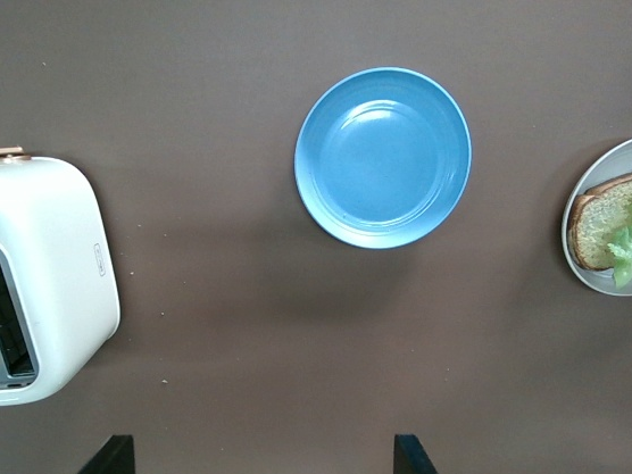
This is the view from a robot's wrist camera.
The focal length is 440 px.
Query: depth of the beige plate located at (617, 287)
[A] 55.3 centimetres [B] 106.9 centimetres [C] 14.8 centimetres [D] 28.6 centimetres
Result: A
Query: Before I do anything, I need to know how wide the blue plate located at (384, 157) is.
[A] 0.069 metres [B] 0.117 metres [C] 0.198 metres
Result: C
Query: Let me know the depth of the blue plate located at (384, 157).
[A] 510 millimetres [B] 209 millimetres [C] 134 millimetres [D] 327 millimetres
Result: A
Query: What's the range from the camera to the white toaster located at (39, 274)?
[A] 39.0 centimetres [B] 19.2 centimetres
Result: A
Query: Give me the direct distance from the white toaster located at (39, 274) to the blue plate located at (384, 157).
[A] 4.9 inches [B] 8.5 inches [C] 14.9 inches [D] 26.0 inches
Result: C
